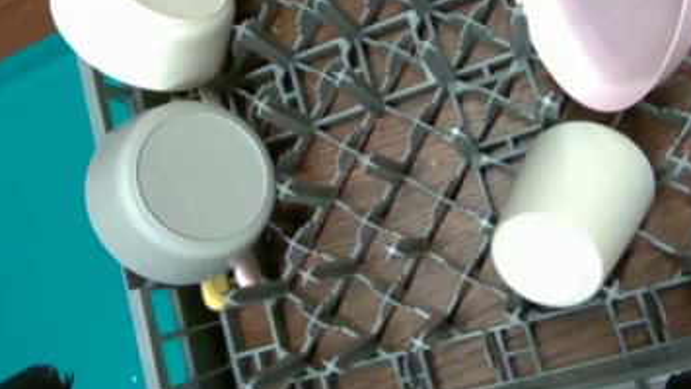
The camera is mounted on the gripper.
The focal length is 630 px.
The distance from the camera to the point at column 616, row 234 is 30.9 cm.
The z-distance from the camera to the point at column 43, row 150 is 54.0 cm.
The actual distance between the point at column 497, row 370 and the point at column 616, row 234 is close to 14.1 cm.
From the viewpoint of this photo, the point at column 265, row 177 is 40.4 cm away.
